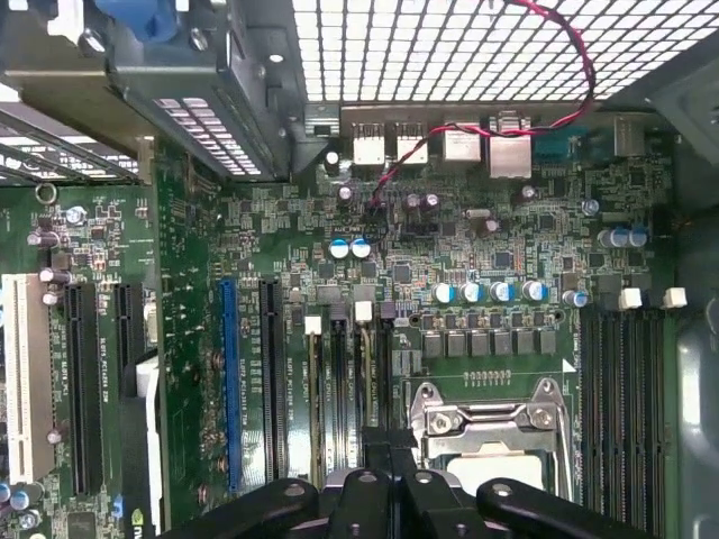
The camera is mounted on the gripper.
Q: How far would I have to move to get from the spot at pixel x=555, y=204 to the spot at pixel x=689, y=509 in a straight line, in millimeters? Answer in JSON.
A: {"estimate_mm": 153}
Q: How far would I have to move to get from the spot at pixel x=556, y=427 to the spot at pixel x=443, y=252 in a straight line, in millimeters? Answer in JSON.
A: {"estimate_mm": 95}
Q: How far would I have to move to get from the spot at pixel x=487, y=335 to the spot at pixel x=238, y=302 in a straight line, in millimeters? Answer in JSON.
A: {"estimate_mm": 111}
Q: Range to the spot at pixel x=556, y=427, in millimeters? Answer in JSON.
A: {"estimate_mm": 201}
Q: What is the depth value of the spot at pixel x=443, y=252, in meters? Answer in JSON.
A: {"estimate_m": 0.200}
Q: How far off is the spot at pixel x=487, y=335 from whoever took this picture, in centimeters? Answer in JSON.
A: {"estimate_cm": 19.8}
